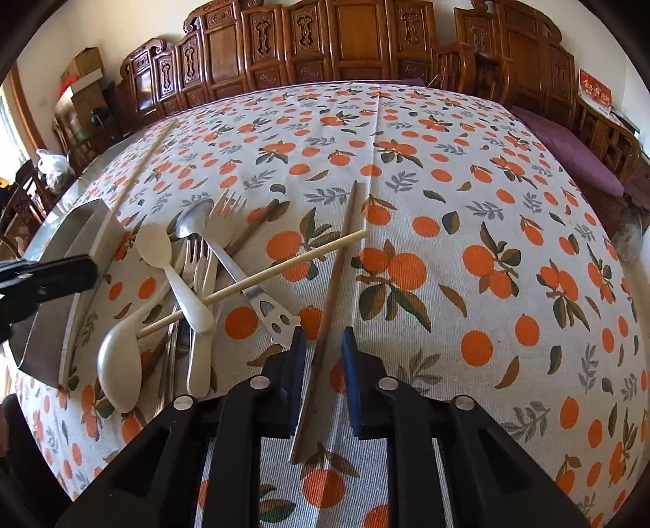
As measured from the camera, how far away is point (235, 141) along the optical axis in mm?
308

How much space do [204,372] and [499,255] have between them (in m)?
0.207

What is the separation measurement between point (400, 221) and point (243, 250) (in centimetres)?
11.8

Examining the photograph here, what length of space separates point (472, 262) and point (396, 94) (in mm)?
419

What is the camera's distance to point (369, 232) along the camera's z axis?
0.172 metres

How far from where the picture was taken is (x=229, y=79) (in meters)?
0.976

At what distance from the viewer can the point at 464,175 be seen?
0.206 meters

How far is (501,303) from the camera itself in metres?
0.129

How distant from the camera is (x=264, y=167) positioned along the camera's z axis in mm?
247

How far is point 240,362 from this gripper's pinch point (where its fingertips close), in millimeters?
50

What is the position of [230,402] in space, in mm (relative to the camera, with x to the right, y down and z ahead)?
(-28, 39, 65)

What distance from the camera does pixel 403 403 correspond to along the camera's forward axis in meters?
0.068

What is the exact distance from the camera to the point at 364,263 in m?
0.159

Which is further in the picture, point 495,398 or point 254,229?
point 254,229

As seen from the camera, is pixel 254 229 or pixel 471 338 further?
pixel 254 229

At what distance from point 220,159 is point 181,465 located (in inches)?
12.84

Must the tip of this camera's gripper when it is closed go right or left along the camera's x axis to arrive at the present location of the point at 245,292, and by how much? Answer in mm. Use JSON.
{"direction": "left", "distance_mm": 51}

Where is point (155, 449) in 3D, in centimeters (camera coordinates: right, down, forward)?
(-4.5, 4.7, 4.3)

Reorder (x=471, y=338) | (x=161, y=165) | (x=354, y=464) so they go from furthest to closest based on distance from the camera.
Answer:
(x=161, y=165) → (x=471, y=338) → (x=354, y=464)

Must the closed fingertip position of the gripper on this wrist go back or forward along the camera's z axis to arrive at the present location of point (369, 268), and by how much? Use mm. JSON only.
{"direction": "forward", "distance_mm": 27}

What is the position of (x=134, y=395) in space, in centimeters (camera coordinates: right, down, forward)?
(-11.7, 7.5, 10.7)

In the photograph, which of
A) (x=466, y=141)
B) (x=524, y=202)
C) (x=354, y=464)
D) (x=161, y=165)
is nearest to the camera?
(x=354, y=464)

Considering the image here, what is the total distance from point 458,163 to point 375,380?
0.240 m

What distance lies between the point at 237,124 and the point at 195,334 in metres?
0.384

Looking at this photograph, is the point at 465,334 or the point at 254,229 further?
the point at 254,229

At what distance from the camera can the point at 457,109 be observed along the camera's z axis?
32.8 centimetres

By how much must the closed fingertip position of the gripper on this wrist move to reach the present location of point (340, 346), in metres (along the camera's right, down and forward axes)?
(0.008, 0.002, 0.001)
